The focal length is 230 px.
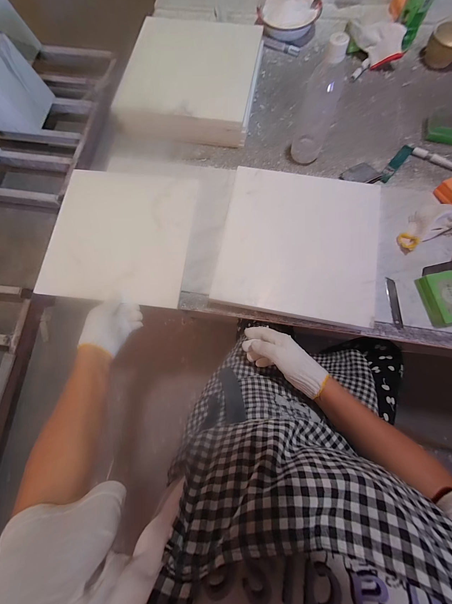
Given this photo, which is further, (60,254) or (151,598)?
(60,254)

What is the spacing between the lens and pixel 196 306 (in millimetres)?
477

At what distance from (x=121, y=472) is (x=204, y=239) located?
1.186 m

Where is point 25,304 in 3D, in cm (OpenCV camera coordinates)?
(-100.5, 1.2, 115.9)

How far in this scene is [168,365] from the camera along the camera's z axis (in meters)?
1.234

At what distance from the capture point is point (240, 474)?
20.9cm

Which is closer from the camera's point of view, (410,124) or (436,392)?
(410,124)

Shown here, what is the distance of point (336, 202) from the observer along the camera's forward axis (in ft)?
1.502

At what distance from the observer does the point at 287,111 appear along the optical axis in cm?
57.4

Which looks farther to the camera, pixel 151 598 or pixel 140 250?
pixel 140 250

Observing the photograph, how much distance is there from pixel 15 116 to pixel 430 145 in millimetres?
1933

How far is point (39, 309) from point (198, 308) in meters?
1.182

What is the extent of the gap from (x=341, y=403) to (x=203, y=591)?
11.05 inches

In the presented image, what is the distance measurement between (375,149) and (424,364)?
1406mm

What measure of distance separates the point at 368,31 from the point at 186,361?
1.322 metres

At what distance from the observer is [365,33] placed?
0.568 meters

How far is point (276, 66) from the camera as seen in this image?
611 mm

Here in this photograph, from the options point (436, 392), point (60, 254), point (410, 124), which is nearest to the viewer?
point (60, 254)

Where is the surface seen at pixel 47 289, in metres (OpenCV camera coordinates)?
(-0.363, -0.026, 0.470)

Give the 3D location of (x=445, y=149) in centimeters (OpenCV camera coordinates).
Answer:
(51.6, -35.9, 53.6)

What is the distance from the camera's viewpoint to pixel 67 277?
0.477 meters

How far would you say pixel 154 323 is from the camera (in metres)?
1.254

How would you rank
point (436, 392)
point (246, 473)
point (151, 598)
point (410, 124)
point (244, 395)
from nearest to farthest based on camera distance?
1. point (151, 598)
2. point (246, 473)
3. point (244, 395)
4. point (410, 124)
5. point (436, 392)
